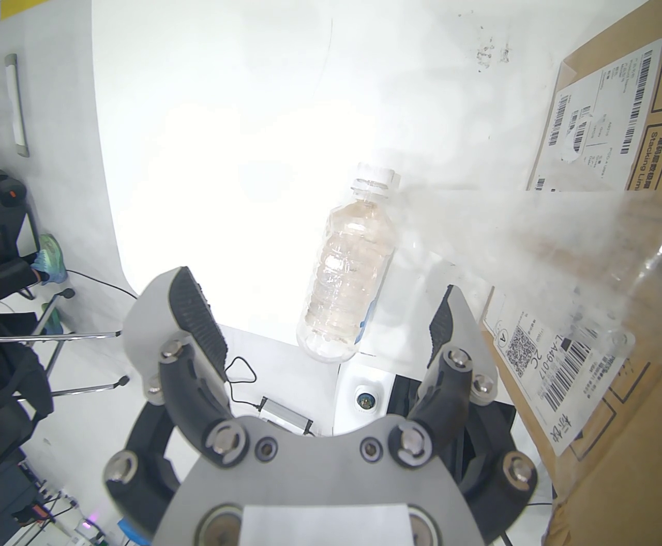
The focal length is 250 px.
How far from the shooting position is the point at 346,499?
50 mm

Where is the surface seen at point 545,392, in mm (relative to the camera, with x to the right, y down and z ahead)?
(130, 68, 135)

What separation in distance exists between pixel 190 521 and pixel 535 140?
285mm

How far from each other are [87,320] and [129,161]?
5.663 ft

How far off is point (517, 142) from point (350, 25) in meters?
0.16

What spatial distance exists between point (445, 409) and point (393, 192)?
19.6 centimetres

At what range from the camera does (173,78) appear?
0.24 metres

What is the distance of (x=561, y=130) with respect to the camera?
6.11 inches

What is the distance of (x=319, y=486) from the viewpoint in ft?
0.17

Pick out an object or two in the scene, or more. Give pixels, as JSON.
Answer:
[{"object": "clear plastic bottle", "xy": [352, 275]}]

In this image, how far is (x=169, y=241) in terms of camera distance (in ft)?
1.03

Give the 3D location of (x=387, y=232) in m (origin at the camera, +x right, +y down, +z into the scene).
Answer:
(0.053, -0.034, 0.199)

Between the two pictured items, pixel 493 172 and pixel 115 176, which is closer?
pixel 493 172

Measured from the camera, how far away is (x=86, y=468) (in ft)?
7.09

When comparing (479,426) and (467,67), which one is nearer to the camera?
(479,426)

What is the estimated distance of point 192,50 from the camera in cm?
22.3

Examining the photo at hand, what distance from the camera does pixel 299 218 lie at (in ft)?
0.85

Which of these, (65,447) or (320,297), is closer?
(320,297)
